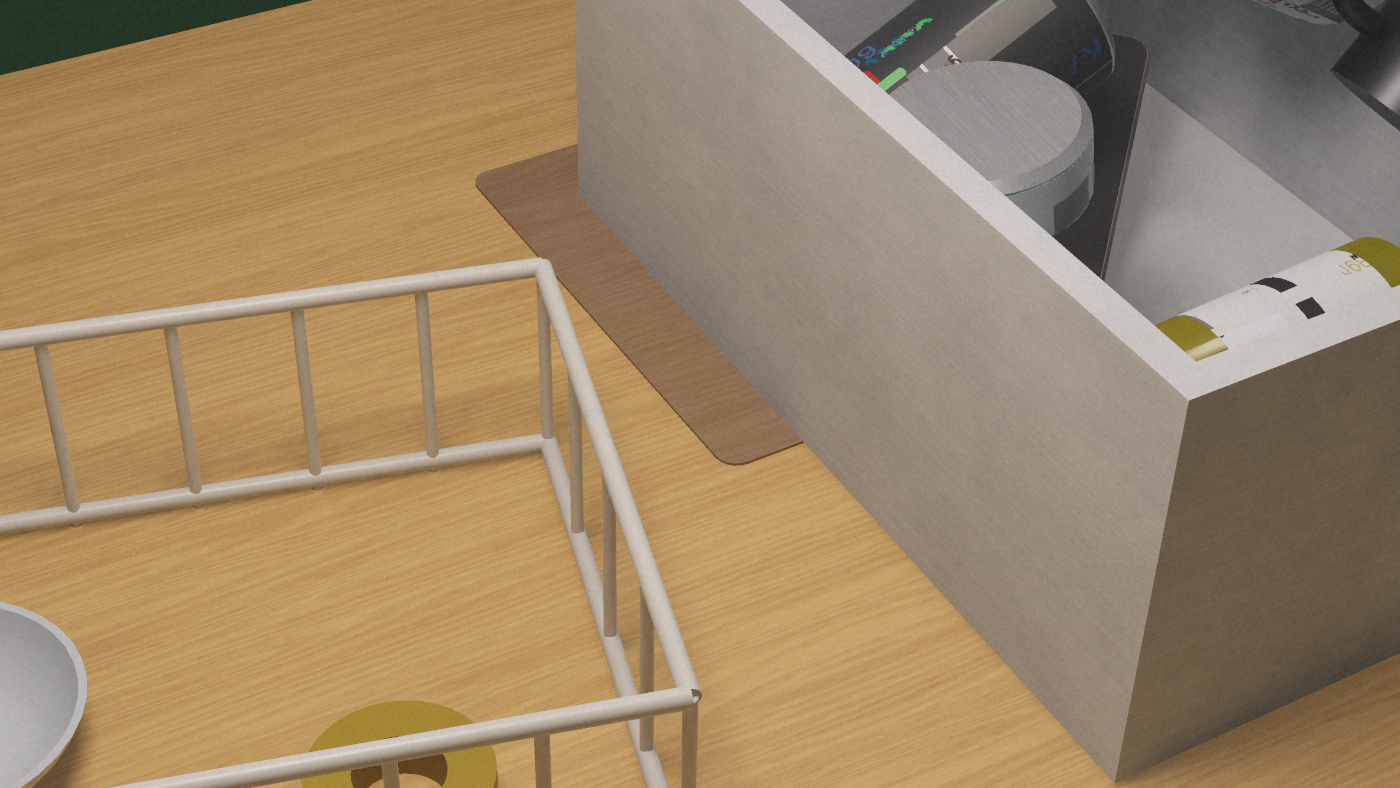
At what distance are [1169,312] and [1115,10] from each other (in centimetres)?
21.2

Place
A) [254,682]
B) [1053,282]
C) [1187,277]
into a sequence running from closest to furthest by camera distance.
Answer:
[1053,282]
[254,682]
[1187,277]

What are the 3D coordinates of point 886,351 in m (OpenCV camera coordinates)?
(0.068, -0.015, 0.854)

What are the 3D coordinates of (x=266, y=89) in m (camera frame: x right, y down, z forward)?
(-0.210, -0.147, 1.137)

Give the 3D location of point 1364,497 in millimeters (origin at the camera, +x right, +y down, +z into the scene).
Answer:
(220, 34, 779)

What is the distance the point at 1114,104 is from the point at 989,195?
282 mm

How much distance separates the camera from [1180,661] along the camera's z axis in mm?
779

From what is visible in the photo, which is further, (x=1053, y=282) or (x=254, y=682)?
(x=254, y=682)

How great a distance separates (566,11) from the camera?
1199mm

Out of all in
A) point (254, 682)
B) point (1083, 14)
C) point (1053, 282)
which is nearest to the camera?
point (1053, 282)

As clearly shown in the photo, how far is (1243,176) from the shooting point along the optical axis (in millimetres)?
1086

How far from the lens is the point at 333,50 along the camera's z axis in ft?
3.825

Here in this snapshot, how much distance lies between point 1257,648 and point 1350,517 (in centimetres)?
5.6

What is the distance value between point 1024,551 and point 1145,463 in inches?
3.66

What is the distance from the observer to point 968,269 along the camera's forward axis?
2.575ft

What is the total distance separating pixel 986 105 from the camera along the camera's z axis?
34.73 inches

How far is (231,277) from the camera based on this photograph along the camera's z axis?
1020mm

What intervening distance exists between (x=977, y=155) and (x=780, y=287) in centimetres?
10.0

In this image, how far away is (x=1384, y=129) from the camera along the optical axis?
39.70 inches

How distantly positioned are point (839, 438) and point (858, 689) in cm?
11.4

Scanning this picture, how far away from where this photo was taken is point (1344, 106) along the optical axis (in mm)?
1026

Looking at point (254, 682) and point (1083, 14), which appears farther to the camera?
point (1083, 14)
